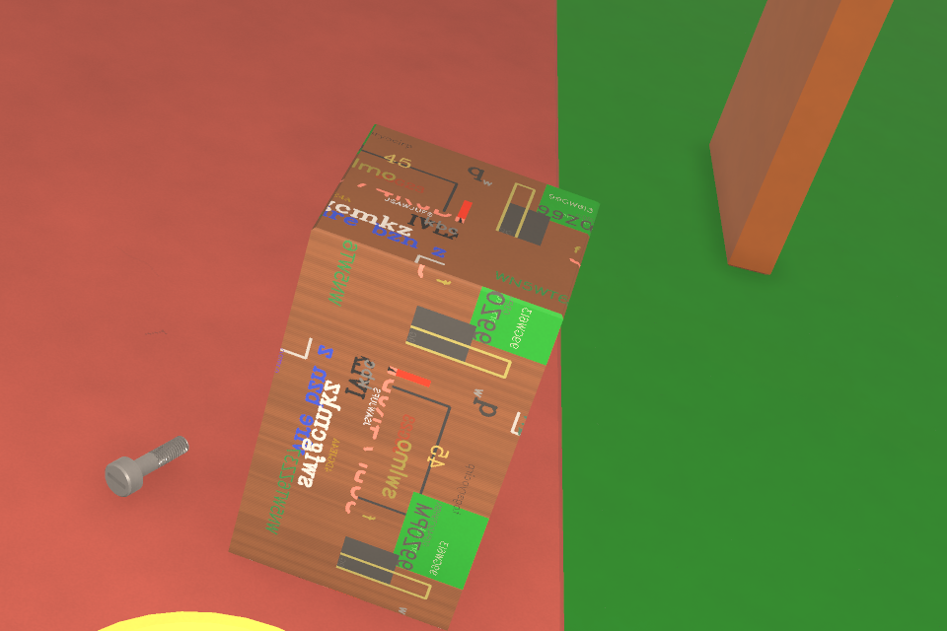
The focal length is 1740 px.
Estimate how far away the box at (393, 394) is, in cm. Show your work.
Physical size ≈ 13.6 cm
Opposite edges: (325, 585), (478, 160)
Size in pixels = sqrt((478 - 325)^2 + (585 - 160)^2) = 452 px
Depth = focal length * physical size / size in pixels = 1740 * 13.6 / 452 = 52.4 cm
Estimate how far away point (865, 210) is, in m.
2.66
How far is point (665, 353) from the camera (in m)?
2.20
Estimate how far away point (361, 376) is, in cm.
48.2
